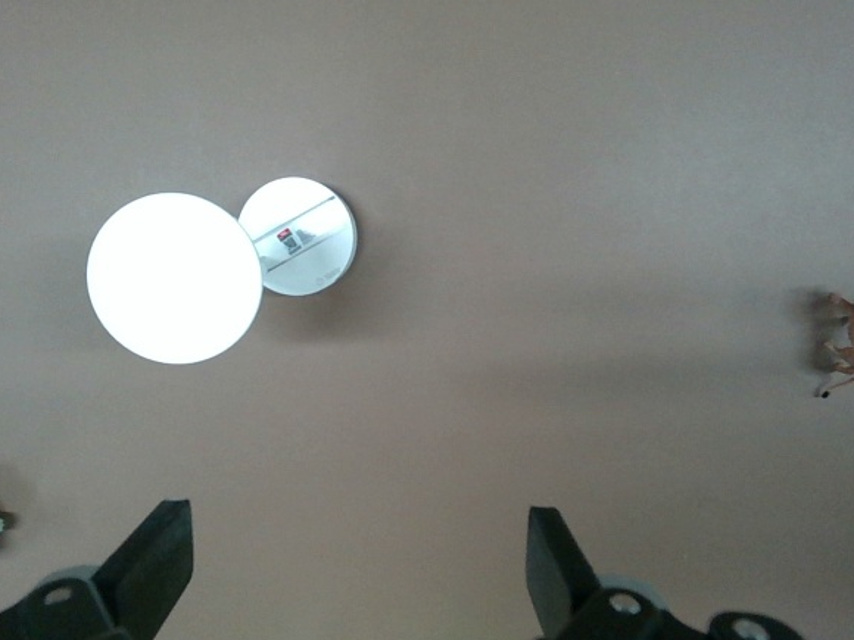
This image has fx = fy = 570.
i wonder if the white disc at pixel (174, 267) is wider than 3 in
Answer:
Yes
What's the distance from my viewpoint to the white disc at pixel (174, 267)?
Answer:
About 15.4 in
